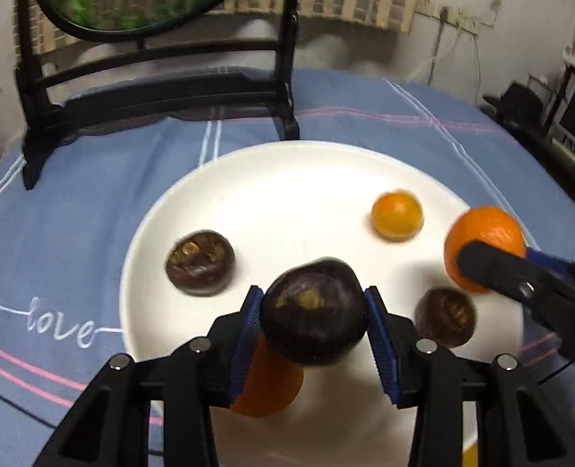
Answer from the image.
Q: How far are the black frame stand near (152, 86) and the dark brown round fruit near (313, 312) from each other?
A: Around 317 mm.
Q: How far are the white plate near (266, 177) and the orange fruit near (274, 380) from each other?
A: Around 162 mm.
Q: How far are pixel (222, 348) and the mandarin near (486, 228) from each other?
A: Around 122 mm.
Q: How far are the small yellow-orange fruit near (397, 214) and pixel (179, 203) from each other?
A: Around 154 mm.
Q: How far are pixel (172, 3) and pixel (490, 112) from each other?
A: Around 1318 mm.
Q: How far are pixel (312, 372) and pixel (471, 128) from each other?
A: Around 431 mm.
